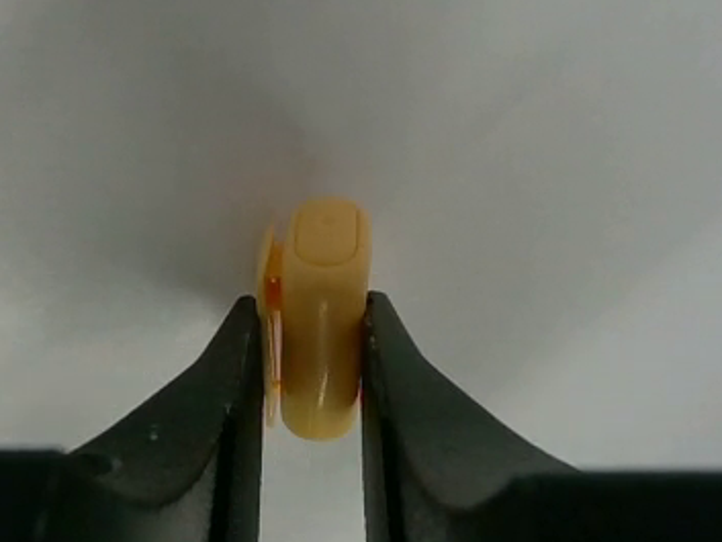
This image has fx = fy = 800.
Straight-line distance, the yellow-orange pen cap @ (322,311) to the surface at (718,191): 0.118m.
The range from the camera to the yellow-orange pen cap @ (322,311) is 0.124m.
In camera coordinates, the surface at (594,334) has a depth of 0.202m.
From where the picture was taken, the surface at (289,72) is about 0.134m away.
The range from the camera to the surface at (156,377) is 0.155m.
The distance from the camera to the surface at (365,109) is 0.144m.
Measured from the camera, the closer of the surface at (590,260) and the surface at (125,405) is the surface at (125,405).
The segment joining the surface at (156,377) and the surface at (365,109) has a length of 0.065m.
